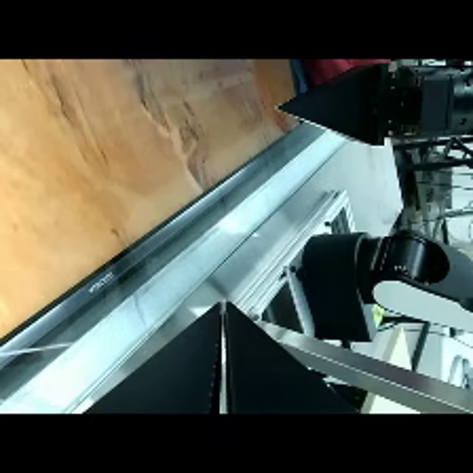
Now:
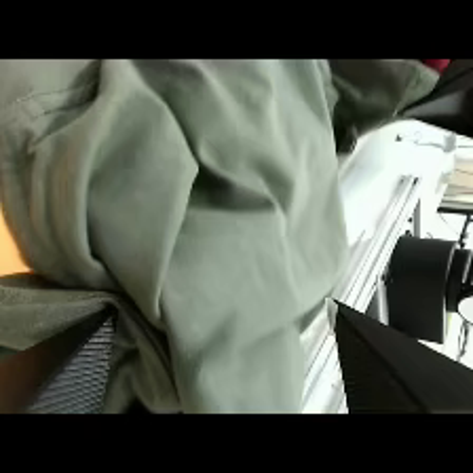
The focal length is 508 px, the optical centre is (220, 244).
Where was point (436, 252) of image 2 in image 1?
[344, 241]
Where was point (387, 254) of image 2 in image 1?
[296, 249]
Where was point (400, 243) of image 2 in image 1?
[311, 242]
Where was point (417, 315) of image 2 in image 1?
[336, 312]
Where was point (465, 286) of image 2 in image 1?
[375, 272]
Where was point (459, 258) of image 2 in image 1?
[367, 247]
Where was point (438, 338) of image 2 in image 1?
[365, 338]
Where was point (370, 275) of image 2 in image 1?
[275, 266]
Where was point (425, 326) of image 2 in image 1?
[348, 323]
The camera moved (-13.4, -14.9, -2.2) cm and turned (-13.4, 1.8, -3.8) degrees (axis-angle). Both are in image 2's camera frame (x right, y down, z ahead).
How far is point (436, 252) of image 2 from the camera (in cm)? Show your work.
Match in image 1: (344, 241)
Lens distortion: small
Corrected for the turn = (344, 241) rotated by (13.4, -1.8, 3.8) degrees = (334, 128)
Disparity in y = 128 - 252 = -124 px
Pixels from centre = 128 - 244 = -116 px
Depth = (focal length · move down - pixels from centre · move ahead) / disparity = (508 · (-14.9) - (-116) · (-2.2)) / (-124) = (-7569.2 - 255.2) / (-124) = -7824.4 / (-124) = 63.1 cm
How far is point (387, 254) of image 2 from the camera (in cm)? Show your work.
Match in image 1: (296, 249)
Lens distortion: small
Corrected for the turn = (296, 249) rotated by (13.4, -1.8, 3.8) degrees = (285, 133)
Disparity in y = 133 - 254 = -121 px
Pixels from centre = 133 - 244 = -111 px
Depth = (focal length · move down - pixels from centre · move ahead) / disparity = (508 · (-14.9) - (-111) · (-2.2)) / (-121) = (-7569.2 - 244.2) / (-121) = -7813.4 / (-121) = 64.6 cm
